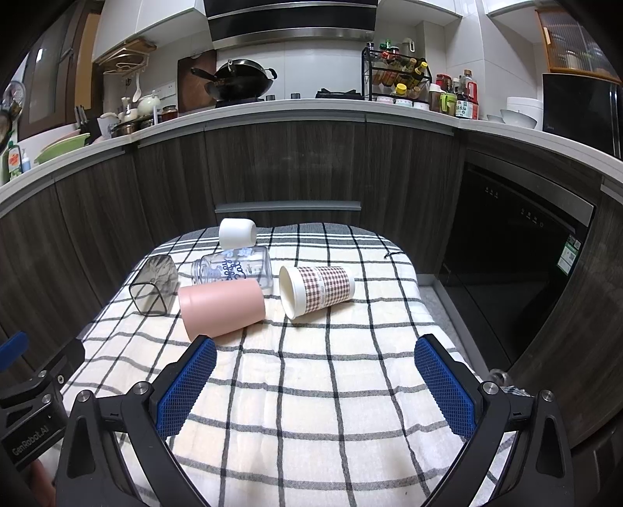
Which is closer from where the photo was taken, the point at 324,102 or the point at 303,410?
the point at 303,410

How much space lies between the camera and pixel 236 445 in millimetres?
178

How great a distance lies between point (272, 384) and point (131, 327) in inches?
9.95

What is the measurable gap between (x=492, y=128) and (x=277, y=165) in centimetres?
76.0

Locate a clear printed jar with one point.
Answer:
(234,269)

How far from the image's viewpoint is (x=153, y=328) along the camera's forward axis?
0.300m

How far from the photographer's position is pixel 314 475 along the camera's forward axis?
0.156 meters

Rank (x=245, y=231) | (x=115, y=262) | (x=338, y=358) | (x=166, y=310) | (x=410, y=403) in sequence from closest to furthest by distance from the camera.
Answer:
(x=410, y=403) < (x=338, y=358) < (x=166, y=310) < (x=245, y=231) < (x=115, y=262)

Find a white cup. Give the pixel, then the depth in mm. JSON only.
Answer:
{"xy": [236, 232], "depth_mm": 449}

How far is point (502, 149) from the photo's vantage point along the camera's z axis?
503 millimetres

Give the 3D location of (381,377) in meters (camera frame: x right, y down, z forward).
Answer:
(0.075, 0.123, 0.247)

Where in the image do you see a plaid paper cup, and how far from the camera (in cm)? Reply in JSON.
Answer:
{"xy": [317, 291], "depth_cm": 30.7}

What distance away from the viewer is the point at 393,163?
0.800m

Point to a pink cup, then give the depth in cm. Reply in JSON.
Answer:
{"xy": [222, 310], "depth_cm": 27.3}

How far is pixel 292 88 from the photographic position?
1.077 metres

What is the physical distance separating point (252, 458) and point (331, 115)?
90.0cm

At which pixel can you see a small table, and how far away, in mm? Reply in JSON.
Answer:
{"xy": [312, 410], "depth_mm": 217}

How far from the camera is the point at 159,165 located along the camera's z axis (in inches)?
30.87

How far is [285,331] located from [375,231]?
29.52 inches

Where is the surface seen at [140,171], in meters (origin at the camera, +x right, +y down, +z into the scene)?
(-0.767, -0.432, 0.789)

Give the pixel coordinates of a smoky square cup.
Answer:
(154, 289)

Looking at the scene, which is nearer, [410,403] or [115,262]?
[410,403]

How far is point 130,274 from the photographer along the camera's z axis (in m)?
0.420
